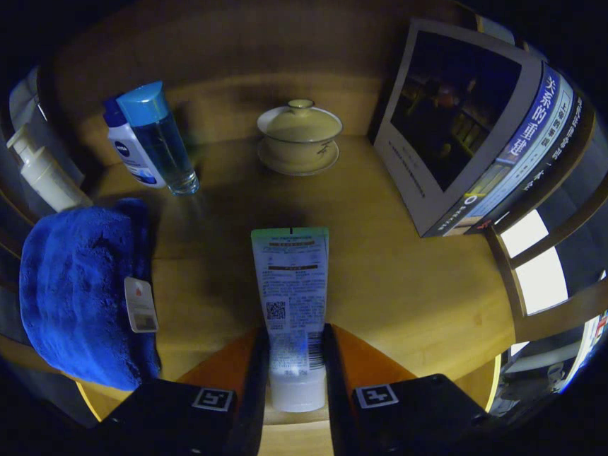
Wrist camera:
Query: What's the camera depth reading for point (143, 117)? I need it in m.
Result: 0.126 m
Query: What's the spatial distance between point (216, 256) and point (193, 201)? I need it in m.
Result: 0.089 m
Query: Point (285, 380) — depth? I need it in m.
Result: 0.121 m
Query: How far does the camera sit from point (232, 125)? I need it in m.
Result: 0.273 m
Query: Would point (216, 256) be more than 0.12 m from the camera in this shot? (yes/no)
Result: yes
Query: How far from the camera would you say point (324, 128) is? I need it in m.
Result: 0.227 m
